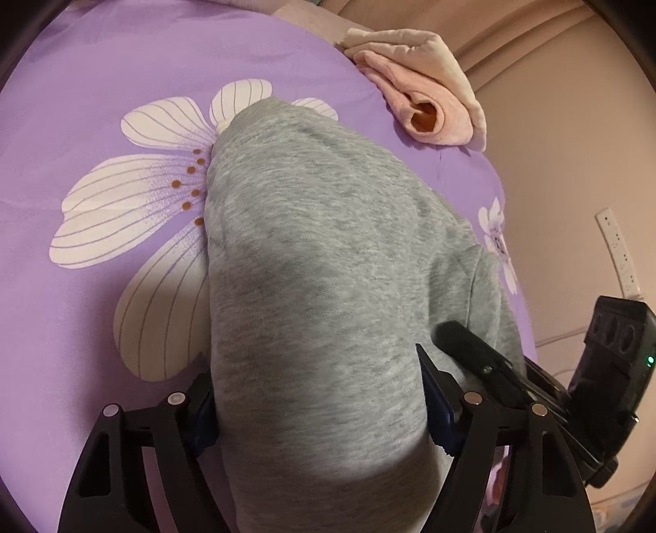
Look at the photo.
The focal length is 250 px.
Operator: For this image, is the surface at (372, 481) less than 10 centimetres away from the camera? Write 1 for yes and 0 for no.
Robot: 1
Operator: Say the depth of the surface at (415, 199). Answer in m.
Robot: 0.136
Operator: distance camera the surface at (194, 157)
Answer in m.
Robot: 0.139
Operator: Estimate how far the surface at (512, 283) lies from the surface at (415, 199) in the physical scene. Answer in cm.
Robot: 51.0
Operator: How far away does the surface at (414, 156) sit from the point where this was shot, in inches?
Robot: 11.7
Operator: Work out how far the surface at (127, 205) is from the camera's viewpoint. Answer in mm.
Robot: 103
